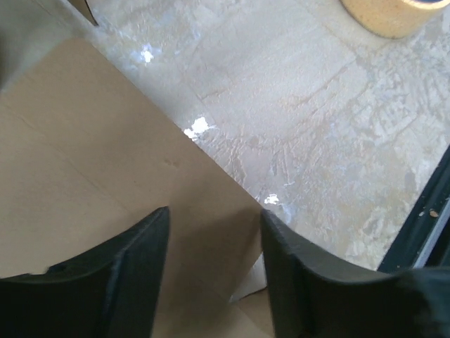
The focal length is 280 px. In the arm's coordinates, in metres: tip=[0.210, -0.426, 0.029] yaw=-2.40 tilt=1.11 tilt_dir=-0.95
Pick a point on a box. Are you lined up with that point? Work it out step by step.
Box: at (93, 158)
Where the gripper would land if it went straight down: (208, 218)
Offset right in the picture ≈ -0.067 m
Offset up in the picture ≈ 0.033 m
Picture right, in the arm's axes = (cos(yaw), sin(yaw)) = (cos(-2.40), sin(-2.40)) = (-0.737, -0.675)
Picture up, in the arm's axes = (-sin(yaw), cos(yaw)) = (0.675, -0.737)
Move = offset right * picture right + offset up * picture up = -0.067 * (-0.737, -0.675) + 0.033 * (0.675, -0.737) = (0.072, 0.021) m
Target = tip + move = (0.210, -0.426) + (0.072, 0.021) = (0.282, -0.405) m
Length of the move = sqrt(0.072^2 + 0.021^2) = 0.075 m
Lined up (within 0.02 m)? 0.075 >= 0.02, so no
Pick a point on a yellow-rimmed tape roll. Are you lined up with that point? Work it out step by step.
Yellow-rimmed tape roll: at (392, 19)
Where the gripper would land if it went straight down: (208, 218)
Offset right in the picture ≈ 0.157 m
Offset up in the picture ≈ 0.172 m
Picture right, in the arm's axes = (cos(yaw), sin(yaw)) = (cos(-2.40), sin(-2.40)) = (-0.737, -0.675)
Picture up, in the arm's axes = (-sin(yaw), cos(yaw)) = (0.675, -0.737)
Move = offset right * picture right + offset up * picture up = 0.157 * (-0.737, -0.675) + 0.172 * (0.675, -0.737) = (0.000, -0.233) m
Target = tip + move = (0.210, -0.426) + (0.000, -0.233) = (0.210, -0.659) m
Length of the move = sqrt(0.000^2 + (-0.233)^2) = 0.233 m
Lined up (within 0.02 m)? 0.233 >= 0.02, so no
